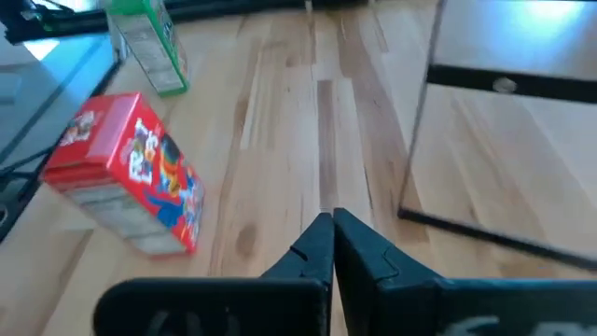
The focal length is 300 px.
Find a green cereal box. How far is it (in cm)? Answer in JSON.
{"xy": [140, 17], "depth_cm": 33.5}
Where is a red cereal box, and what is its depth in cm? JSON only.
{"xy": [118, 169], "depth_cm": 18.0}
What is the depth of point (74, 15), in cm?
59.8
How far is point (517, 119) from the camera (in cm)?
31.1
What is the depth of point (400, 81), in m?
0.37
